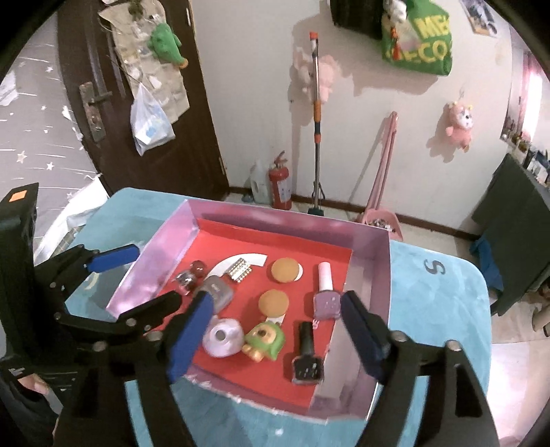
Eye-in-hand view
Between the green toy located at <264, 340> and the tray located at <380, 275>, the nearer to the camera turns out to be the green toy.
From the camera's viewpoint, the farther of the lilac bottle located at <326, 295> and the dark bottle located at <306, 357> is the lilac bottle.
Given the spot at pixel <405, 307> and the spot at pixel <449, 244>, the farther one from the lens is the spot at pixel <449, 244>.
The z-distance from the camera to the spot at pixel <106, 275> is 0.31 m.
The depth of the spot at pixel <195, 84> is 0.89 m.
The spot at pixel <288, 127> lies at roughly 1.05 m from the camera.
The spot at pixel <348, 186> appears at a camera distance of 1.21 m.
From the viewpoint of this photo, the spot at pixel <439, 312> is 0.22 m away.
